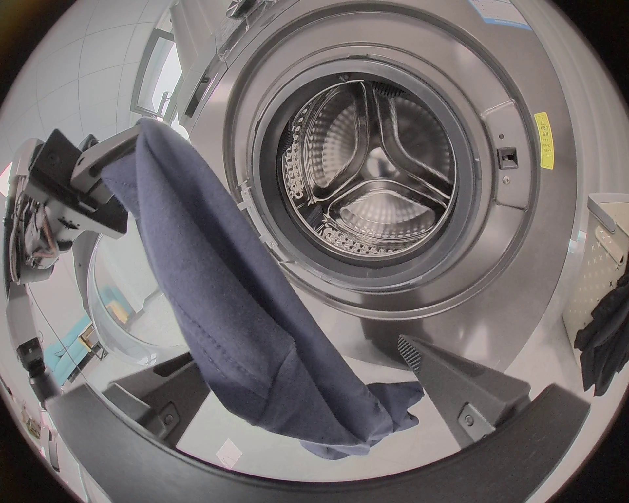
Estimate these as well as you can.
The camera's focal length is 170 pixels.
1. Which lies at the greater depth: the spot at pixel 231,176 or the spot at pixel 458,177?
1. the spot at pixel 458,177
2. the spot at pixel 231,176
2
2. How far is the spot at pixel 326,179 from where the picture was taken?
1. 900 mm
2. 540 mm
2
3. The spot at pixel 454,346 is how far from the camera?
1. 515 mm
2. 239 mm
2
4. What is the direct line distance between the spot at pixel 454,346 and the spot at pixel 231,176?
1. 161 mm
2. 87 mm
3. 555 mm
4. 299 mm
3
5. Give me the range from the camera to the spot at pixel 404,156.
1. 901 mm
2. 375 mm
3. 1396 mm
4. 581 mm
2
6. Let me know the depth of the spot at pixel 294,229.
1. 352 mm
2. 643 mm
1
7. Estimate the camera's range to the spot at pixel 272,205.
1. 310 mm
2. 479 mm
1
